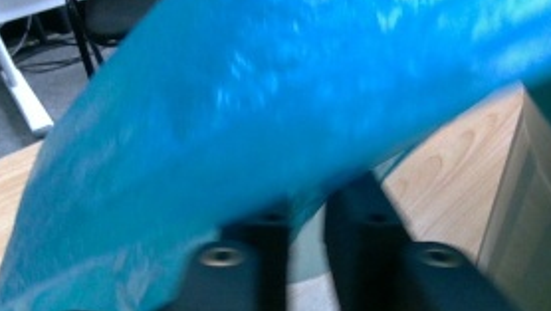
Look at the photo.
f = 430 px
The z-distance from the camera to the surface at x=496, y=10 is 0.078 m.
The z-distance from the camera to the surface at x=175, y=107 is 0.096 m.
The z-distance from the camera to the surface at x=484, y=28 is 0.079 m.
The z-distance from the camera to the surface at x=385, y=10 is 0.082 m.
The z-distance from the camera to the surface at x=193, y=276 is 0.068 m.
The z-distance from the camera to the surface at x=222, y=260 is 0.074 m.
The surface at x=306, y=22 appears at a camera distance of 0.087 m.
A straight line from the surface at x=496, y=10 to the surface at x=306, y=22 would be 0.034 m long.
